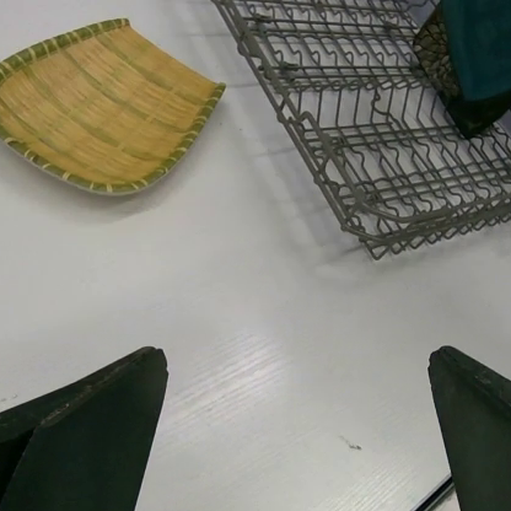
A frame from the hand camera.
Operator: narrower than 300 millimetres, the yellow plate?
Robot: yes
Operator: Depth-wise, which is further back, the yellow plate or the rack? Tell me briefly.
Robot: I'd go with the rack.
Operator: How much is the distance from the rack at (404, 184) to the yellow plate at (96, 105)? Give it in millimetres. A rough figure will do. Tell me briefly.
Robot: Around 346 millimetres.
